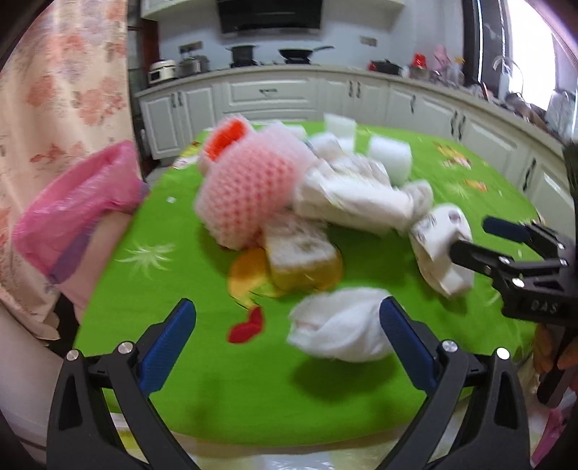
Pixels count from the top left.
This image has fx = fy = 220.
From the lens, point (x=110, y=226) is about 0.202 meters away.
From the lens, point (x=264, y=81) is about 1.362 meters away.
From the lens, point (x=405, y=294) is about 0.163 meters away.
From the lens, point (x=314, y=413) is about 0.104 meters away.
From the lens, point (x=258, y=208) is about 0.178 meters away.
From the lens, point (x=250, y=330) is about 0.148 meters away.
